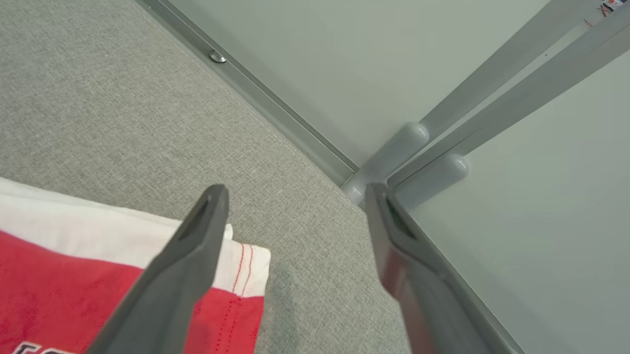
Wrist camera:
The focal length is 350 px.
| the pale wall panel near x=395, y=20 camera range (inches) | 16.2 |
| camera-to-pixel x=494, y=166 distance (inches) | 18.6 |
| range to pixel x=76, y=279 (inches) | 5.4 |
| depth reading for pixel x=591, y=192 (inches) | 16.7 |
